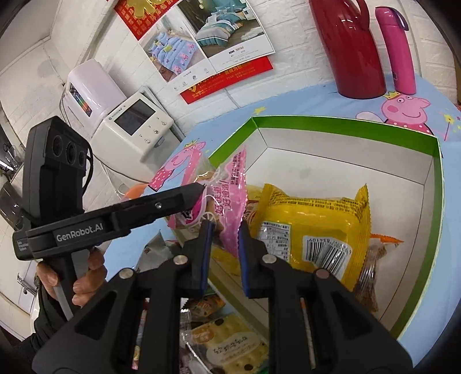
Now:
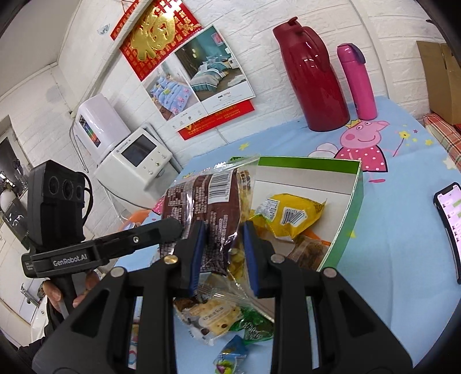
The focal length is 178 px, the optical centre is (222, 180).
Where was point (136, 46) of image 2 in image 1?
[133, 4]
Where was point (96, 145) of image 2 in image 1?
[88, 115]
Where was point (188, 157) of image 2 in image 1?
[191, 124]
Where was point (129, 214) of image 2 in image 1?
[127, 189]
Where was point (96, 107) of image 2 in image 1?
[87, 73]
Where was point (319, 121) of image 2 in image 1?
[353, 87]
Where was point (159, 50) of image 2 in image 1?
[159, 5]
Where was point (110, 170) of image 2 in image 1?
[102, 140]
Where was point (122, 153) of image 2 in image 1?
[115, 121]
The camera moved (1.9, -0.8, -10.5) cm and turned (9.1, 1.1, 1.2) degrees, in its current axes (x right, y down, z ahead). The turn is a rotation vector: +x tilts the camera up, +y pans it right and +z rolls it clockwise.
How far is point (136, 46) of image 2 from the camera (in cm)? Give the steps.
In image 1: (133, 4)
Lens distortion: too large to triangulate
Depth by eye ~ 50.7 cm
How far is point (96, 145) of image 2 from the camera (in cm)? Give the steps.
In image 1: (88, 115)
Lens distortion: too large to triangulate
Depth by eye ~ 69.1 cm
